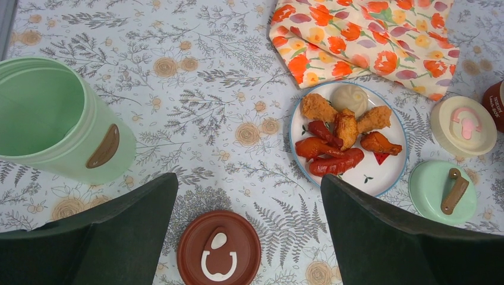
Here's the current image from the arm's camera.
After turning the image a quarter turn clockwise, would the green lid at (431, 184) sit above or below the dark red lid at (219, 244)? below
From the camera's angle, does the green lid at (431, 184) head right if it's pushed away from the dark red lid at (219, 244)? yes
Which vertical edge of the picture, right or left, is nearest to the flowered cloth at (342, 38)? right
